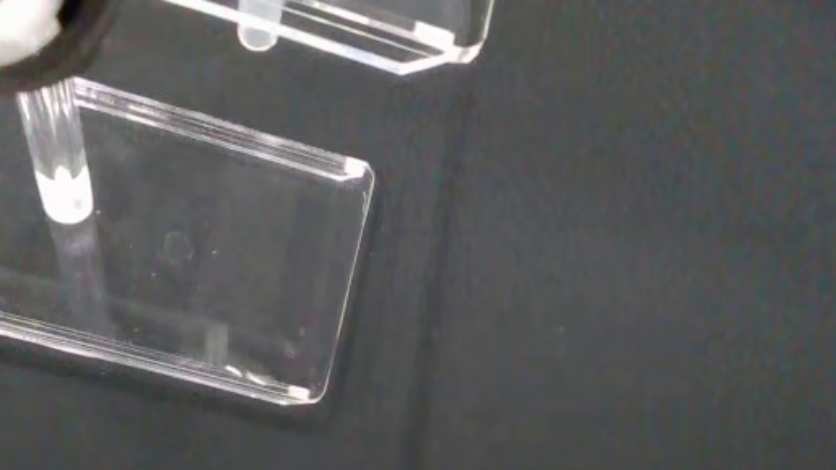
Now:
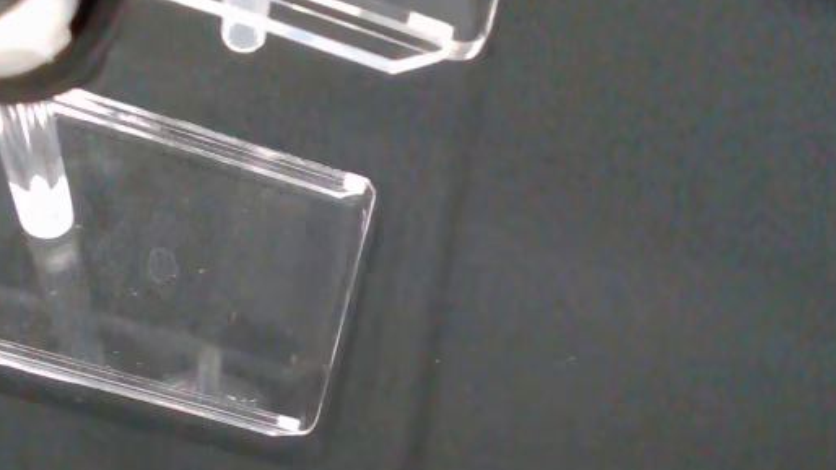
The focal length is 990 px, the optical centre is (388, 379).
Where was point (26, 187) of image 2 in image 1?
[51, 177]
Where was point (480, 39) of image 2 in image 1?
[478, 44]
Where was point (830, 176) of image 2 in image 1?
[804, 154]
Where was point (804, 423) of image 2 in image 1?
[779, 388]
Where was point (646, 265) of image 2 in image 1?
[630, 242]
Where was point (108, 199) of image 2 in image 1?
[124, 185]
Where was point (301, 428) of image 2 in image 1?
[310, 397]
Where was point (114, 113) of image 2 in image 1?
[126, 104]
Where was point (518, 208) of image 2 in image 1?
[509, 189]
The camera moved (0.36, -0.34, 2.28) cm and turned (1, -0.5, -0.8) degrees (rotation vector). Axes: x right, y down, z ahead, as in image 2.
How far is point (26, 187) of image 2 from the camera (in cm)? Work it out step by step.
In image 1: (51, 177)
Lens distortion: small
With the camera's turn undone = (51, 177) rotated by (-1, 0.5, 0.8) degrees = (64, 191)
Shift in x = 64 - 26 = 38 px
Pixels from centre = 64 - 388 = -324 px
Depth = (focal length * move right - pixels from centre * move ahead) / shift = (990 * 0.36 - (-324) * 2.28) / 38 = (356.4 - (-738.72)) / 38 = 1095.12 / 38 = 28.8 cm
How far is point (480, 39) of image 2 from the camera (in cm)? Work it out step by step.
In image 1: (478, 44)
Lens distortion: small
With the camera's turn undone = (478, 44) rotated by (-1, 0.5, 0.8) degrees = (491, 64)
Shift in y = 64 - 39 = 25 px
Pixels from centre = 64 - 379 = -315 px
Depth = (focal length * move down - pixels from centre * move ahead) / shift = (990 * (-0.34) - (-315) * 2.28) / 25 = (-336.6 - (-718.2)) / 25 = 381.6 / 25 = 15.3 cm
